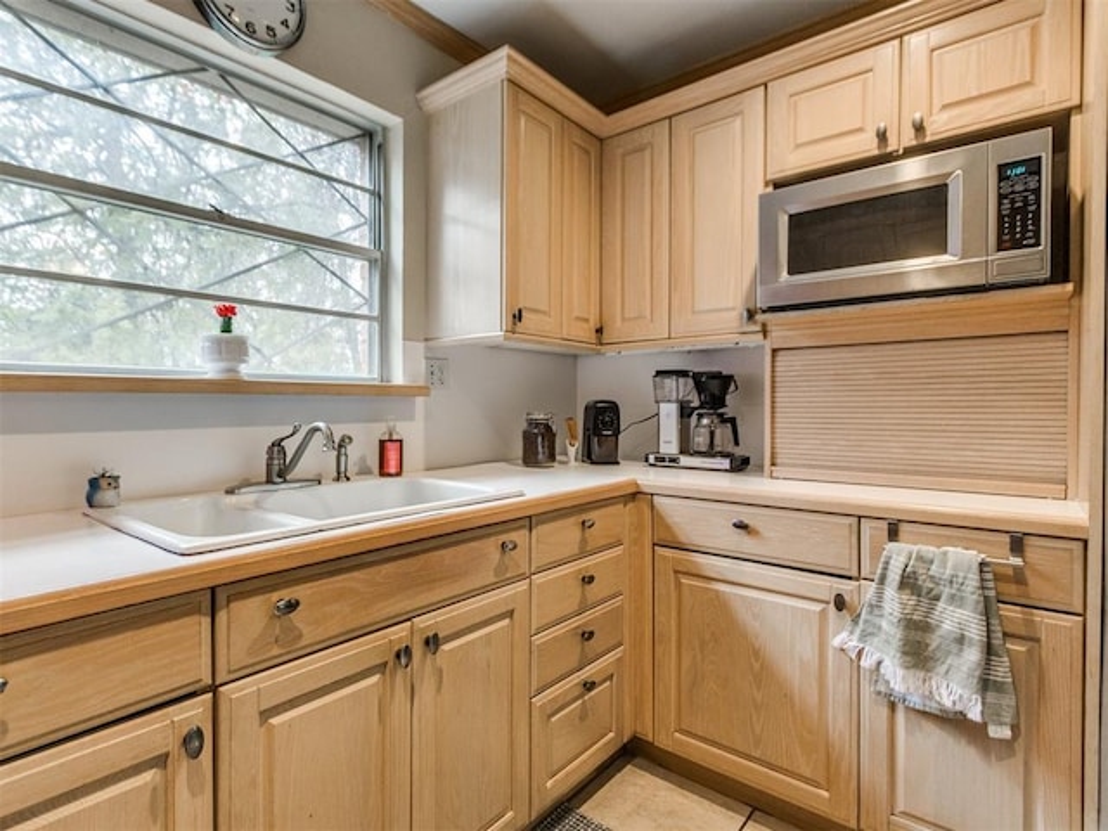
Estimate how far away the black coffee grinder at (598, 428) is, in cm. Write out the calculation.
Opposite edges: (602, 399), (600, 464)
Actual size: about 25.8 cm
Size in pixels = sqrt((602 - 600)^2 + (464 - 399)^2) = 65 px
Focal length: about 590 px
Depth = focal length * actual size / size in pixels = 590 * 25.8 / 65 = 234.2 cm
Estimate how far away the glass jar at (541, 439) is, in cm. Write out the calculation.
Opposite edges: (539, 412), (539, 467)
Actual size: about 21.2 cm
Size in pixels = 467 - 412 = 55 px
Depth = focal length * actual size / size in pixels = 590 * 21.2 / 55 = 227.4 cm
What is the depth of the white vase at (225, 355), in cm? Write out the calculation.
Opposite edges: (202, 355), (248, 355)
Actual size: about 12.2 cm
Size in pixels = 248 - 202 = 46 px
Depth = focal length * actual size / size in pixels = 590 * 12.2 / 46 = 156.5 cm
